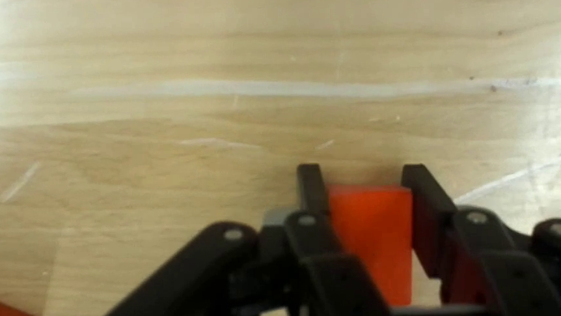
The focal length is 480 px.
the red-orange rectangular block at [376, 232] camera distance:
14.5 cm
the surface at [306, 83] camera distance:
16.6 cm
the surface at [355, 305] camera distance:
8.5 cm
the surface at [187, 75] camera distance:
16.5 cm
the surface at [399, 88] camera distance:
16.7 cm
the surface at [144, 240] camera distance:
16.7 cm
